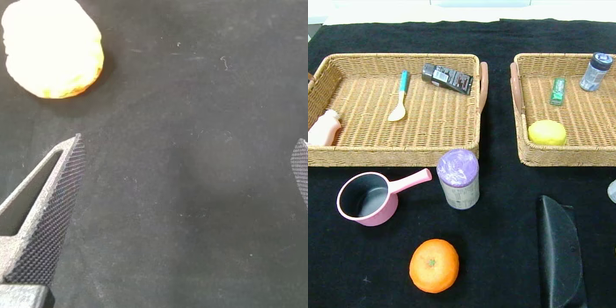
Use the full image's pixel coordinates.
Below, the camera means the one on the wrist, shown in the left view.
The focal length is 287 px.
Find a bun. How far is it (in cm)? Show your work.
Pixel: (55, 48)
Edges: (5, 52), (100, 43)
Size in pixels = sqrt((100 - 5)^2 + (52 - 43)^2) = 95 px
Physical size: about 7.0 cm
Distance from the camera = focal length * physical size / size in pixels = 287 * 7.0 / 95 = 21.1 cm
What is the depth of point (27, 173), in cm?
20.7
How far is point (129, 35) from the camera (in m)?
0.254
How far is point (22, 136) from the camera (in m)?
0.219
